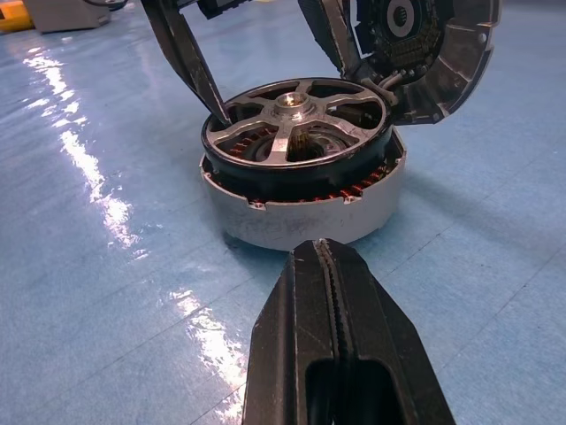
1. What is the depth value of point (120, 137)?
27.6 cm
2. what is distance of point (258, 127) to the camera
16.7 cm
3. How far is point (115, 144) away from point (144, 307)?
16.8 cm
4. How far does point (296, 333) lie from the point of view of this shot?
6.3 cm
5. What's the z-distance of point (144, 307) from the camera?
14.5 cm
